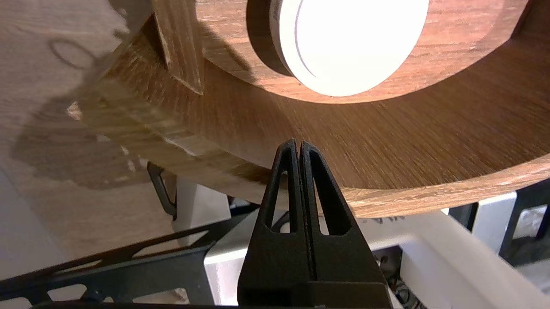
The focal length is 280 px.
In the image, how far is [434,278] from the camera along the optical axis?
0.264 metres

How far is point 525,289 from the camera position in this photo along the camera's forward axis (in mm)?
209

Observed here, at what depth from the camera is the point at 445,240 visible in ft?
0.860

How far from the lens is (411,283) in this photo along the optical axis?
0.343 meters

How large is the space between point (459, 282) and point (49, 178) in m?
0.932

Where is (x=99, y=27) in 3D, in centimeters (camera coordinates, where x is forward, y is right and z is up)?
(58.6, -37.1, 27.3)

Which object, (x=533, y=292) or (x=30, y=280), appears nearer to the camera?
(x=533, y=292)

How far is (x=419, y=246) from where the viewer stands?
0.896ft

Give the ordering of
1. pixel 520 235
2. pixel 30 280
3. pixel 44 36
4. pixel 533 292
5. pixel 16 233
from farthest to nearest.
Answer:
pixel 16 233, pixel 44 36, pixel 520 235, pixel 30 280, pixel 533 292

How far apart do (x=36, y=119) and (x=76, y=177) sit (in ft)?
0.591

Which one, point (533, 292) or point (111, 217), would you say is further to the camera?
point (111, 217)

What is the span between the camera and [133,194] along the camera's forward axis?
84.6cm

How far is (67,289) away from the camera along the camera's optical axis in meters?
0.265

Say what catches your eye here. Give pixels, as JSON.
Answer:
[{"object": "white disc", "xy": [356, 42]}]

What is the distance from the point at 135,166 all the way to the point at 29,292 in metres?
0.568

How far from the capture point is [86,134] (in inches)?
28.01

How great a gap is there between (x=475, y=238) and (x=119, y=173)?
2.712ft

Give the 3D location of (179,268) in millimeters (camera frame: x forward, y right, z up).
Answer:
(278, -95, -112)
